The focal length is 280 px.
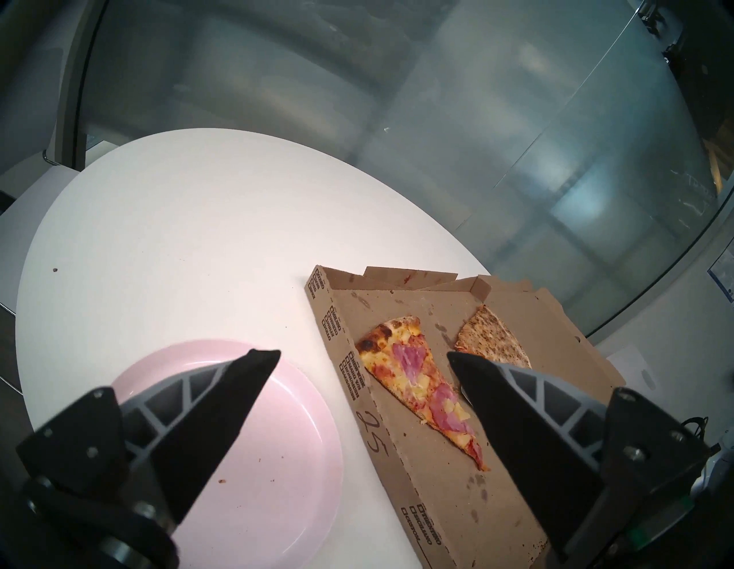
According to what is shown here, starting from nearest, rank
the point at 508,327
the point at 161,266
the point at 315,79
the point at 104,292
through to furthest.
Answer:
the point at 104,292 → the point at 161,266 → the point at 508,327 → the point at 315,79

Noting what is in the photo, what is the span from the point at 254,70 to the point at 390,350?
2.669 ft

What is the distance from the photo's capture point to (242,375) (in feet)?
0.281

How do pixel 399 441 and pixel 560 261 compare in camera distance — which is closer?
pixel 399 441

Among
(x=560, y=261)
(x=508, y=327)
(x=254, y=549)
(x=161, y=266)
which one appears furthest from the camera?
(x=560, y=261)

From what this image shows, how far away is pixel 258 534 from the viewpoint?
162 mm

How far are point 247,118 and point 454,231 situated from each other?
805 millimetres

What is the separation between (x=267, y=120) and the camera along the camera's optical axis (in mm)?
770

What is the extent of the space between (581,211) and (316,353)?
1.217 m

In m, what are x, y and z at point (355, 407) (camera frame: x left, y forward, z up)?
(0.009, 0.268, -0.122)

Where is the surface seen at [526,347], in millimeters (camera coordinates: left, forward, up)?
(-357, 588, -142)

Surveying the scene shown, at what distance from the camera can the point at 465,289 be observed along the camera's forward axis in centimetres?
60.4

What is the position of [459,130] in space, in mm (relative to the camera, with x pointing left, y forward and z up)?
(-292, 817, 468)

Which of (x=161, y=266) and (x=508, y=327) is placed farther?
(x=508, y=327)

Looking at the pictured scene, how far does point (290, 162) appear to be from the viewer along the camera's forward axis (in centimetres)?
58.3

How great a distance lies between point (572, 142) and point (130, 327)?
1211 mm

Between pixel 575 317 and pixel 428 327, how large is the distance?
1503mm

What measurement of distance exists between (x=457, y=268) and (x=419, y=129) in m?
0.451

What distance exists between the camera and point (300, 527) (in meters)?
0.179

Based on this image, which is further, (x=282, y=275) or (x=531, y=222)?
(x=531, y=222)

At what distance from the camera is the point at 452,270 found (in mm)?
656

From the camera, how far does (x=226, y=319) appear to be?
0.269 meters

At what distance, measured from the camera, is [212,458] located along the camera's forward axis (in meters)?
0.071
